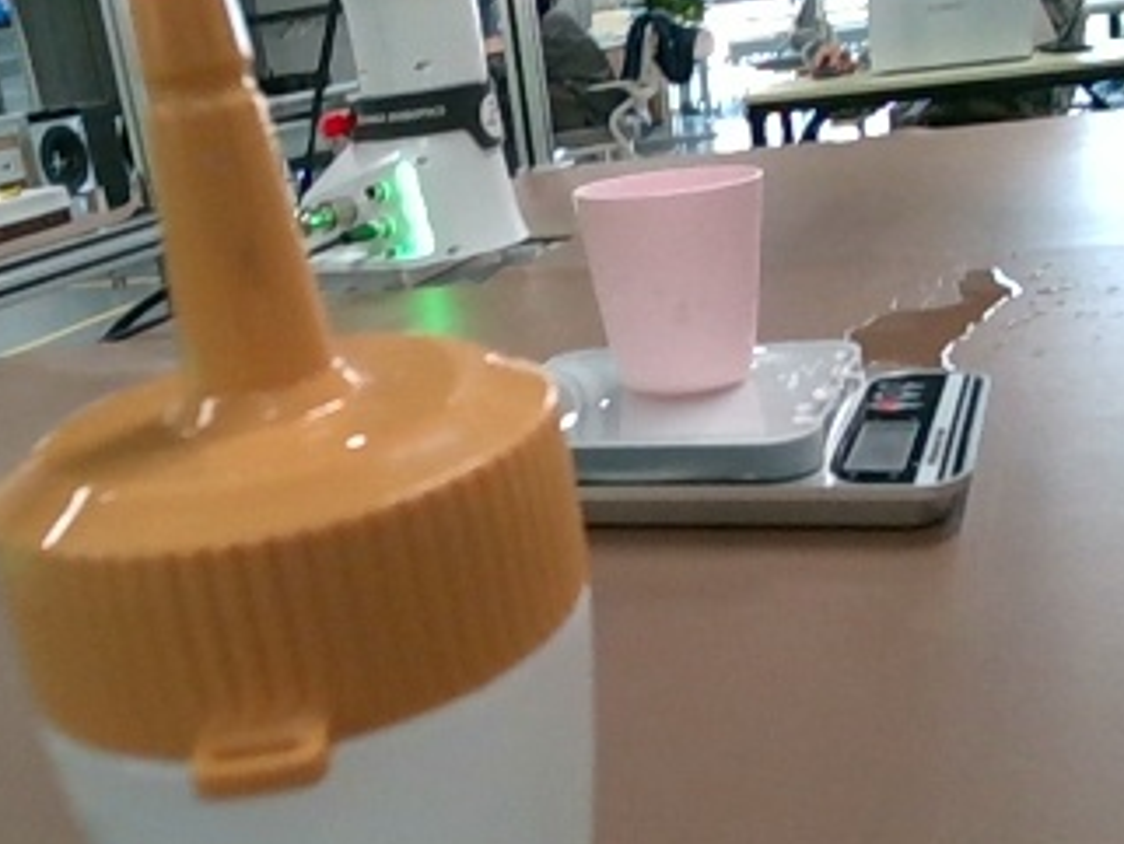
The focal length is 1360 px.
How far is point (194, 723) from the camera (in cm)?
10.2
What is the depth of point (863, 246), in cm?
99.5
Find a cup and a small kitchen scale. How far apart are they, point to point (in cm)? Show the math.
Cup: at (670, 236), depth ~ 52.1 cm
Small kitchen scale: at (828, 439), depth ~ 51.8 cm
Difference in the image plane ~ 9.8 cm
Depth difference = 52.1 - 51.8 = 0.3 cm
Distance = sqrt(difference in the image plane**2 + depth difference**2) = sqrt(9.8**2 + 0.3**2) = 9.8 cm
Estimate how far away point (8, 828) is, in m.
0.37
